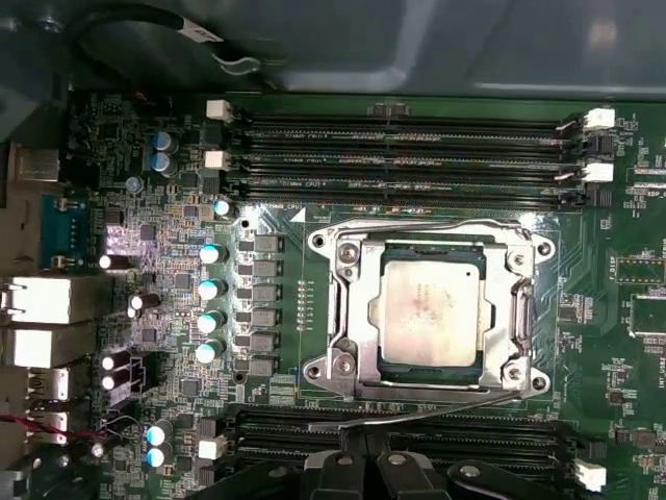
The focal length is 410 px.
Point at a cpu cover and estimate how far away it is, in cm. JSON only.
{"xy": [354, 313], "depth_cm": 16.9}
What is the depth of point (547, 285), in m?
0.171
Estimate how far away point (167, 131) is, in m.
0.180
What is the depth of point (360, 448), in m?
0.122
